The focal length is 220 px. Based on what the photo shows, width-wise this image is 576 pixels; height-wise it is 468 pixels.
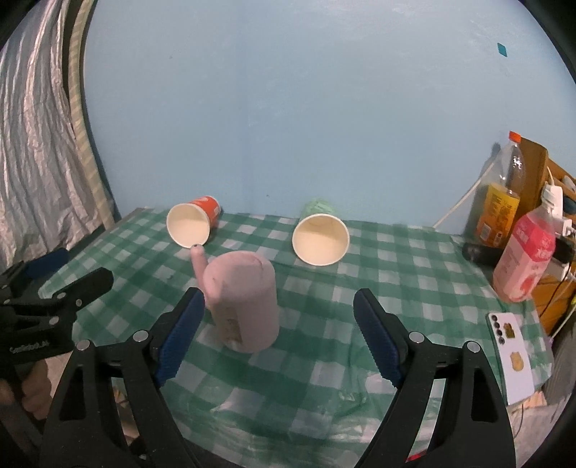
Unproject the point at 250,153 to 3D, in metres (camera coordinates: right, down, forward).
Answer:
(-0.060, -0.164, 0.428)

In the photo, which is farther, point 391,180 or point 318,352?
point 391,180

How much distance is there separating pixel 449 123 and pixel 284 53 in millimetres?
338

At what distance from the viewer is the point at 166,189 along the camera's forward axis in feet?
1.704

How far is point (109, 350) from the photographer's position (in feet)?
0.190

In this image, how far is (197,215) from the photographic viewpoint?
16.05 inches

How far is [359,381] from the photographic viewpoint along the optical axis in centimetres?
18.1

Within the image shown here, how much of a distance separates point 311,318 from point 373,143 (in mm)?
322

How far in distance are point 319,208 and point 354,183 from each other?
12.1 cm

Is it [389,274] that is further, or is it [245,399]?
[389,274]

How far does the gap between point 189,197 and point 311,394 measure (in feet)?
1.618

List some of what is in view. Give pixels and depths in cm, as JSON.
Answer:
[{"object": "checked cloth", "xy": [396, 274], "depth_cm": 31.7}]

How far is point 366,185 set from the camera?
408 millimetres

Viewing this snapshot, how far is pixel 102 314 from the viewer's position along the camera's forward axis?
242 mm

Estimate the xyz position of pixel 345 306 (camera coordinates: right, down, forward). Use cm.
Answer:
(8.7, 9.5, 27.2)

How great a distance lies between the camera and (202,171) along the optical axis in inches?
18.59

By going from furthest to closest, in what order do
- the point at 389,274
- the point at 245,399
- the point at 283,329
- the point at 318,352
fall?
the point at 389,274 > the point at 283,329 > the point at 318,352 > the point at 245,399

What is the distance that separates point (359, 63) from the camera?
287mm
